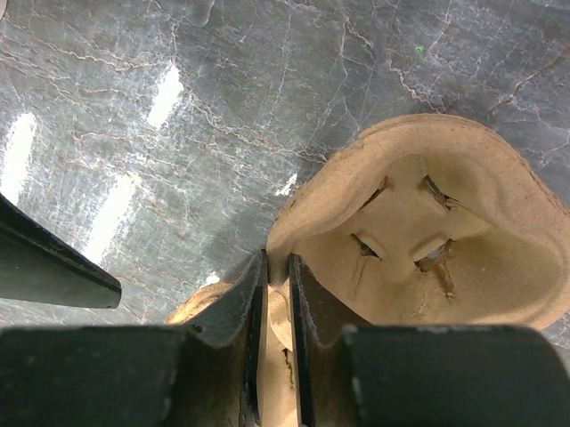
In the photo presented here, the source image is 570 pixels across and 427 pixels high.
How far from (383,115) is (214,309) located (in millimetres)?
115

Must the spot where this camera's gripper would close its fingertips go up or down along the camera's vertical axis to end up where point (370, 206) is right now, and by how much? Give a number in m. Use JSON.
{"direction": "up", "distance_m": 0.024}

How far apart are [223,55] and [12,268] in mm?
118

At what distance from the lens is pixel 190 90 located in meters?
0.17

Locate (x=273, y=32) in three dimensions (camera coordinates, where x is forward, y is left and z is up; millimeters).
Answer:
(149, 4, 78)

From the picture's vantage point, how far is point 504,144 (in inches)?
4.16

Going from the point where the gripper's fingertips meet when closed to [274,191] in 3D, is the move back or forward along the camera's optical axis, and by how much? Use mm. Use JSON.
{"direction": "forward", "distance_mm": 39}

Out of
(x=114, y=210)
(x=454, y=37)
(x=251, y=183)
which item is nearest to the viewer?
(x=454, y=37)

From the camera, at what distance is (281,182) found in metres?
0.18

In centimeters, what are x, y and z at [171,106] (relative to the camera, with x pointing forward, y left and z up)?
(17.6, 5.7, 5.5)

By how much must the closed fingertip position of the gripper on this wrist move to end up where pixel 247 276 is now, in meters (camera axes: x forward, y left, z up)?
(-0.032, 0.010, 0.000)

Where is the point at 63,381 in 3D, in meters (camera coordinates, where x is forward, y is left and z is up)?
(0.030, 0.019, -0.015)

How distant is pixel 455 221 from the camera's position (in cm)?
15.9

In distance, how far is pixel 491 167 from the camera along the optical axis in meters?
0.11

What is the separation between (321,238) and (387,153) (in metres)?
0.06

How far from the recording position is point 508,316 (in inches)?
5.28

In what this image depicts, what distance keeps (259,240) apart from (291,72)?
0.314ft

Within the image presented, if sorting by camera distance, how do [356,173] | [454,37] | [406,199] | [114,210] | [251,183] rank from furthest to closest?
[114,210] → [251,183] → [406,199] → [454,37] → [356,173]

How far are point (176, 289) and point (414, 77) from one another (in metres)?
0.20

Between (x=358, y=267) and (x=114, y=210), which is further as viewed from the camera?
(x=114, y=210)

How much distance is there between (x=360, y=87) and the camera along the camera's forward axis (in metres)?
0.15

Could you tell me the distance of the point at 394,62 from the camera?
0.14 m

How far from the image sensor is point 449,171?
0.420ft

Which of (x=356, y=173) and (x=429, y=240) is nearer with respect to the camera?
(x=356, y=173)

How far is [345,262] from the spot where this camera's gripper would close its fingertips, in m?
0.04

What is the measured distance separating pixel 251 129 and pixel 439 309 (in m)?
0.12

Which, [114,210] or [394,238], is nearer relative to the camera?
[394,238]
